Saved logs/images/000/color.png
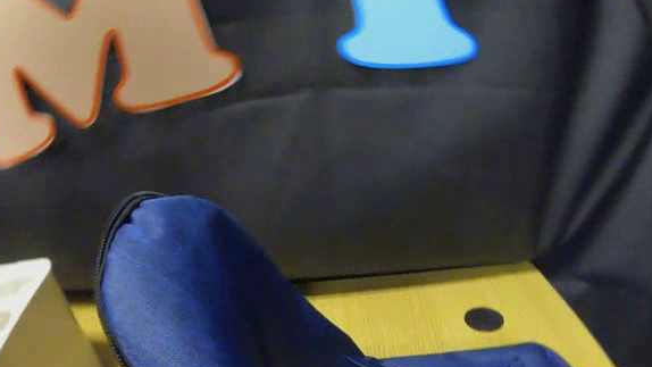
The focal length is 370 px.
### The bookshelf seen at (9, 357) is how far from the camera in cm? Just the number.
22.1

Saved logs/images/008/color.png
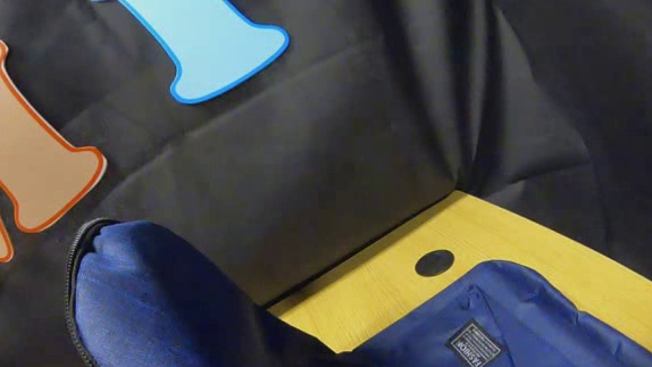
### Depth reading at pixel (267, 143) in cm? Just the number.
45.8

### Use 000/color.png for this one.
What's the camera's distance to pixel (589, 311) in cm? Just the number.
45.5

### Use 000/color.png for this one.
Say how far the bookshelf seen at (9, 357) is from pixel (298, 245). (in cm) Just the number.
40.6

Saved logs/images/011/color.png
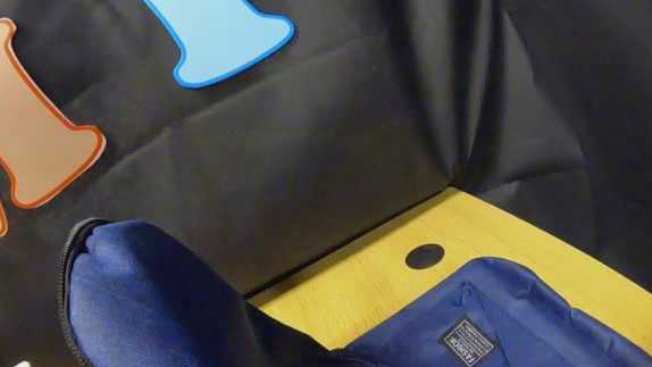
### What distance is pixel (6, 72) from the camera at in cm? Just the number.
30.7

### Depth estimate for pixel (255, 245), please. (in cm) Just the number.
49.6

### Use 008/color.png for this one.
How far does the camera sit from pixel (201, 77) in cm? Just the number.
42.0

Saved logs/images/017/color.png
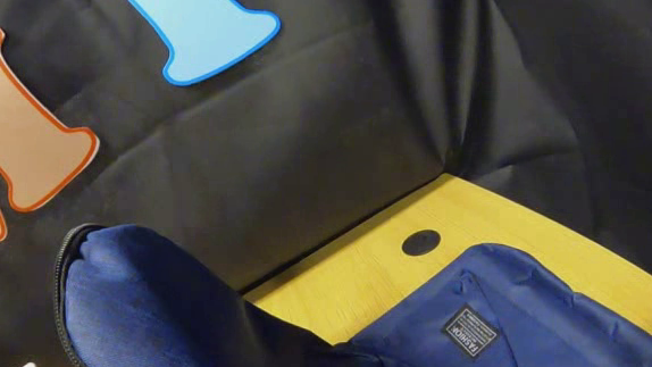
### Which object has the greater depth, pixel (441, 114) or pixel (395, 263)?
pixel (441, 114)

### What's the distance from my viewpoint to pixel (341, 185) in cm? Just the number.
53.2

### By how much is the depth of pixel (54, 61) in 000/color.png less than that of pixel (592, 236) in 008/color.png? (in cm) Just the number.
12.1

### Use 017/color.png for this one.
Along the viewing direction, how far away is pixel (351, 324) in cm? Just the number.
39.6

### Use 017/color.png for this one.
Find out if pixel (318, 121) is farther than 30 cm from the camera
yes

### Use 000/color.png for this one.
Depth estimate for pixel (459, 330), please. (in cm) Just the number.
39.7

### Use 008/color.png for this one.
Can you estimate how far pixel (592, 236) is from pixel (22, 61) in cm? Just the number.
85.2

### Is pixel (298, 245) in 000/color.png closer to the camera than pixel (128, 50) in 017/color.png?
no

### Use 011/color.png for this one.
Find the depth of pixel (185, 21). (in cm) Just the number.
40.2

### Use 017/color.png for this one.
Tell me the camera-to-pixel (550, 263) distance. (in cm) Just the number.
33.3

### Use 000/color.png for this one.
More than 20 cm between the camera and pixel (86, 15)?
yes

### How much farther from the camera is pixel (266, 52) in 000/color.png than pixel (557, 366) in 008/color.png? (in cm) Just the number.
20.7

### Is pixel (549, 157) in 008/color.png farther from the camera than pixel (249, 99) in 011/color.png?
yes

